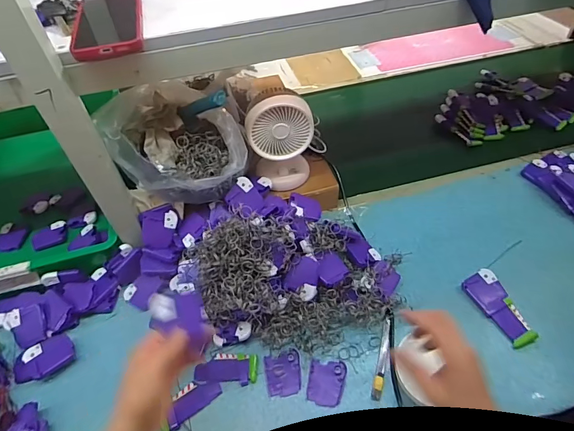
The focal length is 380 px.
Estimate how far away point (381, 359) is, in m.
0.548
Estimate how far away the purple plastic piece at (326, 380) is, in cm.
54.0
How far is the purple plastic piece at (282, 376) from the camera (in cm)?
54.9
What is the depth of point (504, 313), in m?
0.570
